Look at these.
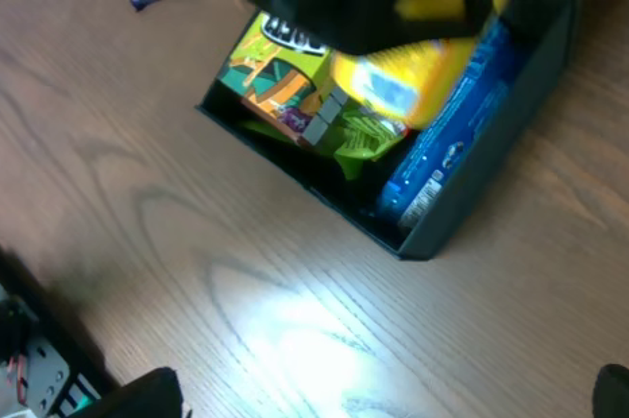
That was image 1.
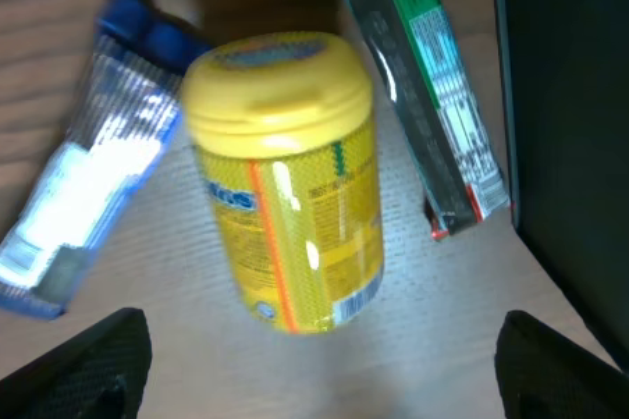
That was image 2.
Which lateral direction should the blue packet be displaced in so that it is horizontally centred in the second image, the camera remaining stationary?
Right.

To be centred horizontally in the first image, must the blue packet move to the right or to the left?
Left.

